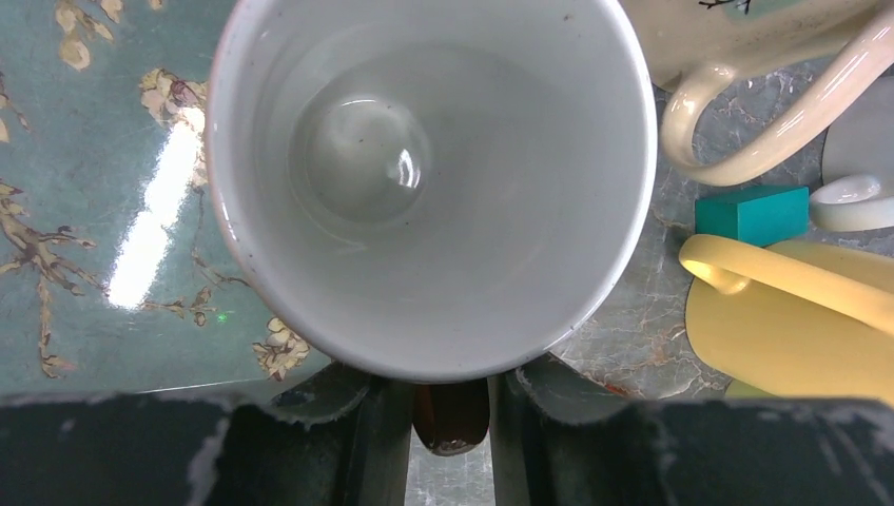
- fingertip-to-handle at (865, 58) lateral offset: right: 125 mm
- lateral move to align with the mug at (432, 129): left: 4 mm
- camera-to-mug at (432, 129) distance: 142 mm
